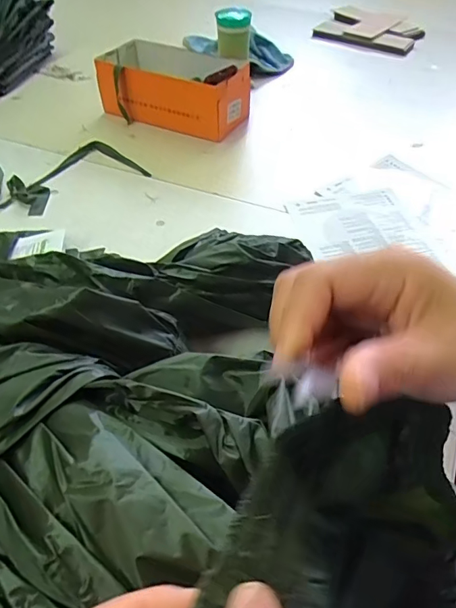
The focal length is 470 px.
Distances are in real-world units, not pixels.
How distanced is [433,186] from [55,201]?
0.67 metres

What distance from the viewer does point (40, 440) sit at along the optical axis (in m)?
0.37

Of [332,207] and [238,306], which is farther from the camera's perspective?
[332,207]

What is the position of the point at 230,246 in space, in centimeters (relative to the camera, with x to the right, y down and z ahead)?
(0.4, -6.8, 55.8)

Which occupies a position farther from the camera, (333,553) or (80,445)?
(80,445)

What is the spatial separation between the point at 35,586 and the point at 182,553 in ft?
0.40

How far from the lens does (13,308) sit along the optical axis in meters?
0.44

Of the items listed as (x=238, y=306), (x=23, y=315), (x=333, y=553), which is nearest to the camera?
(x=333, y=553)

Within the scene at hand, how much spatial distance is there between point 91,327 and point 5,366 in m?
0.08

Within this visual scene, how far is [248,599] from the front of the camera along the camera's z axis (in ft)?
0.48

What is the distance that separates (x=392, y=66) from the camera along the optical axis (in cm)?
133.7

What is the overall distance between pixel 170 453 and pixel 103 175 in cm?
67.3

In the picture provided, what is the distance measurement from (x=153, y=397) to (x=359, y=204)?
0.60 meters

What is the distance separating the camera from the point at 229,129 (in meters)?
0.99

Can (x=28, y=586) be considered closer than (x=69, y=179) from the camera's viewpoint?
Yes

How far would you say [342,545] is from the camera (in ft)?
0.68

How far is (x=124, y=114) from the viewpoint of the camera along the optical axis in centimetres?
102.5

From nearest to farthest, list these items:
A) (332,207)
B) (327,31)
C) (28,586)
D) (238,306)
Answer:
(28,586)
(238,306)
(332,207)
(327,31)

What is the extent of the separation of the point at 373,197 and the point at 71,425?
672 millimetres

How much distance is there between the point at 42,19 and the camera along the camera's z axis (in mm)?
1191

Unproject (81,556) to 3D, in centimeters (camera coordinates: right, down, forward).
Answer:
(-9.9, 17.1, 32.1)

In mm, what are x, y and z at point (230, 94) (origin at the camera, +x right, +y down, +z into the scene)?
(6, -440, 995)

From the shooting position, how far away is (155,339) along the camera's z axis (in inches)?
18.74
